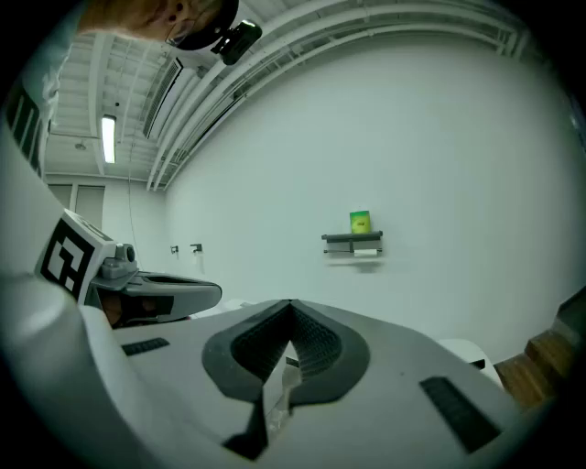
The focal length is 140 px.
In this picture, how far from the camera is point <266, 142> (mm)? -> 1005mm.
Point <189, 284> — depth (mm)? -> 114mm.
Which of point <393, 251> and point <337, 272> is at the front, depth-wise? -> Point <393, 251>.
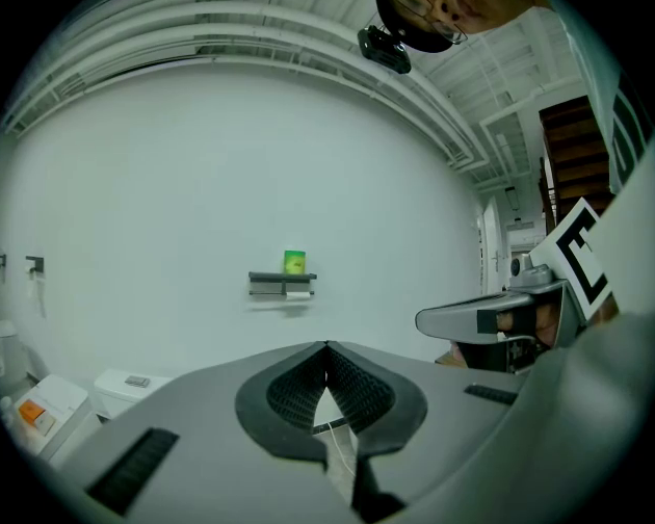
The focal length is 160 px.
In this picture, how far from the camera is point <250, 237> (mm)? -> 670mm.
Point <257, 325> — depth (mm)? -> 665mm.
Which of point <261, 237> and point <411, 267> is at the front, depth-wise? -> Point <261, 237>.
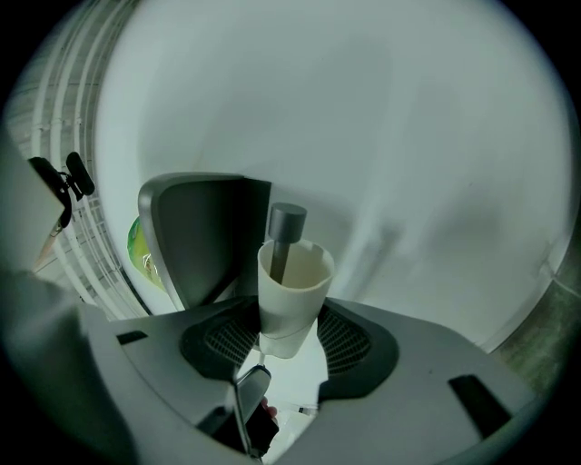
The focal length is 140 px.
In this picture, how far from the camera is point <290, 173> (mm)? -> 119mm.
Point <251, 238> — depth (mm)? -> 153mm.
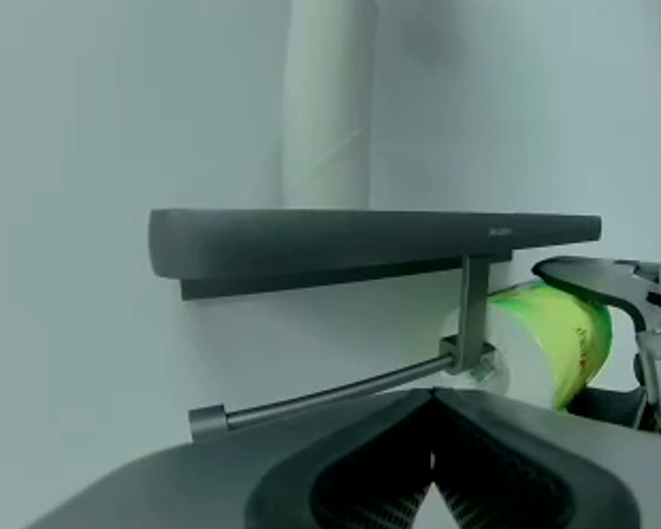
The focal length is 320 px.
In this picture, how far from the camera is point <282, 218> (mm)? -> 106mm.
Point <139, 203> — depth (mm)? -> 173mm.
